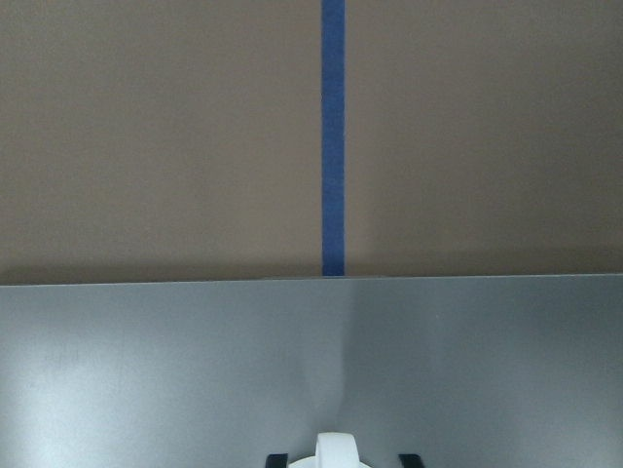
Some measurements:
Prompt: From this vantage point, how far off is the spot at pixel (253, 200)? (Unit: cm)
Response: 19.7 centimetres.

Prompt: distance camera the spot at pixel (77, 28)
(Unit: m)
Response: 0.189 metres.

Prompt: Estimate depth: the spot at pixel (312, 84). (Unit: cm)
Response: 19.3 centimetres.

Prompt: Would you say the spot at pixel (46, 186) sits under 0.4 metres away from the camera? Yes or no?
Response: Yes.

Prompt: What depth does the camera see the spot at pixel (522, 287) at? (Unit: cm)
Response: 19.6 centimetres.

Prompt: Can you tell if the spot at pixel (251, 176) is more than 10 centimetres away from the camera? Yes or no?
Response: Yes.

